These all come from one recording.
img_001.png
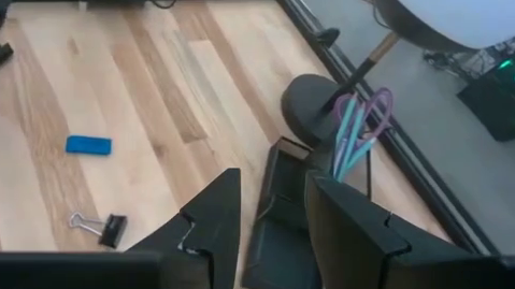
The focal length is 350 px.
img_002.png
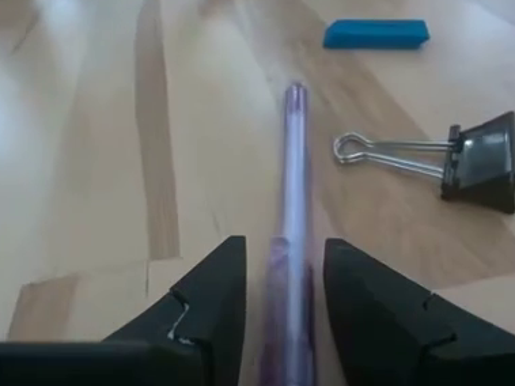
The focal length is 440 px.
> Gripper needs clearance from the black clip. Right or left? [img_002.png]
left
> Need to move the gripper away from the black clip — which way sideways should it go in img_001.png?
right
